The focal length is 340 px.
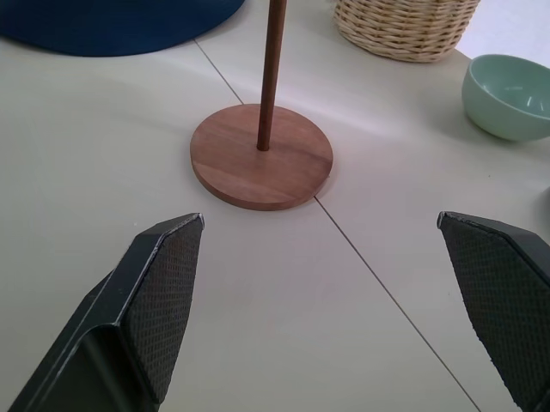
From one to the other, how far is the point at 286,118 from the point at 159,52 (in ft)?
0.663

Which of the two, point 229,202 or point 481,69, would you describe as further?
point 481,69

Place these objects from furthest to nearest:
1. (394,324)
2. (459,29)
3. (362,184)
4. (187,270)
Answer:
(459,29)
(362,184)
(394,324)
(187,270)

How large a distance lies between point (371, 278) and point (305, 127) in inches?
6.71

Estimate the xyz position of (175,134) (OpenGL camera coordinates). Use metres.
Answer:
(-0.095, 0.071, -0.338)

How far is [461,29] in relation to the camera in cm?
48.1

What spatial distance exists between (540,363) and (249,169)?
0.871 feet

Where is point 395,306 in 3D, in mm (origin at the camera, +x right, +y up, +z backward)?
(94, -76, -252)

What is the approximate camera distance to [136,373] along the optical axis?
63 mm

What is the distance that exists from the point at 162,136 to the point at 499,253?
31.2 centimetres

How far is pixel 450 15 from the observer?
0.453 meters

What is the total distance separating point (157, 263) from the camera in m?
0.070

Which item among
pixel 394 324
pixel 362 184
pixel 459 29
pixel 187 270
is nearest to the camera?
pixel 187 270

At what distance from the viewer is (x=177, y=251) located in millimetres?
82

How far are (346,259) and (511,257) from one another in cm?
20.7

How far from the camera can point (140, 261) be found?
6.8cm

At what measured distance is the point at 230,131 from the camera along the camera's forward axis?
33.7 centimetres

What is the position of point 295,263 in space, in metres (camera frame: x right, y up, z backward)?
(0.019, -0.046, -0.266)

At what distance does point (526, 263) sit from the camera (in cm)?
6.7

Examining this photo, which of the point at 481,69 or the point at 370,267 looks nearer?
the point at 370,267

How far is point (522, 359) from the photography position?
0.222 ft

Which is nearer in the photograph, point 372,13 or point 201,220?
point 201,220

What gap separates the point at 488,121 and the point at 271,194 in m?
0.268
